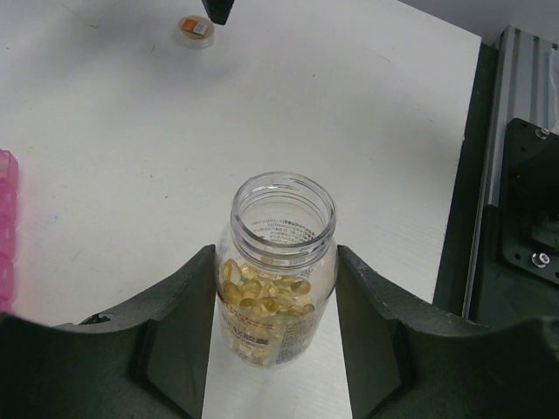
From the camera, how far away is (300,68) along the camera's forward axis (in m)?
0.383

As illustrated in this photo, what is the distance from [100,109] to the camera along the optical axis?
1.017 feet

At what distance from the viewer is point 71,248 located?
0.250 metres

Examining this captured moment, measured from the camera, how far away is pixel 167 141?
307 mm

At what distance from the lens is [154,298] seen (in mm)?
90

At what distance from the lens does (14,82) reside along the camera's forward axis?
0.307 m

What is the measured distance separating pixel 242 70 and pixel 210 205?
168 mm

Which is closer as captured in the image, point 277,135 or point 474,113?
point 277,135

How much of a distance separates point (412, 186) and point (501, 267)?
107 mm

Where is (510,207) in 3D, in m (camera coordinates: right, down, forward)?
(0.225, -0.007, 0.333)

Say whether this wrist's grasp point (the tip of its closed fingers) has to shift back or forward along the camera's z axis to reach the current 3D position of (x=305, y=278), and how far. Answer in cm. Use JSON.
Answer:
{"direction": "back", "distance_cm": 2.6}

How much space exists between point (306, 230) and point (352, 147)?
0.228 meters

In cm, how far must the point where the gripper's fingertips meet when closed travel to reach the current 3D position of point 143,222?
16.1

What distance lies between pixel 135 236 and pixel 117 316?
0.660 ft

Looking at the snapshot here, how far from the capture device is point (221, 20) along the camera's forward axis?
28.2cm

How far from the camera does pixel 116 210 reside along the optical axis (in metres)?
0.269

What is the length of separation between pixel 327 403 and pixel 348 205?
0.161 m

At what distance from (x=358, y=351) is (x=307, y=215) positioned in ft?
0.176

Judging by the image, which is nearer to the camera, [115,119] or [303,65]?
[115,119]

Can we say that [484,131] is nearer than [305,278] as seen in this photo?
No

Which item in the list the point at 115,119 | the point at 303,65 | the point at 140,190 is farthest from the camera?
the point at 303,65

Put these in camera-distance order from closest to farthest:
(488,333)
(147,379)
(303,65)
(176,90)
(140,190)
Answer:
(488,333), (147,379), (140,190), (176,90), (303,65)

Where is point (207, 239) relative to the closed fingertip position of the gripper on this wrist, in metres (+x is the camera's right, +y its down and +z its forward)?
(-0.057, 0.003, 0.122)

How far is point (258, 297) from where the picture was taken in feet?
0.405

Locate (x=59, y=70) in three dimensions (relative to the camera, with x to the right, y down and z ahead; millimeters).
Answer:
(-211, -137, 322)

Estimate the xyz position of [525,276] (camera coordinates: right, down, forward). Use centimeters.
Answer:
(22.0, 5.6, 30.6)

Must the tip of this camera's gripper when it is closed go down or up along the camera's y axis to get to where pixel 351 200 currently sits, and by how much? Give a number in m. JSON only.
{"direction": "up", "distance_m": 0.030}
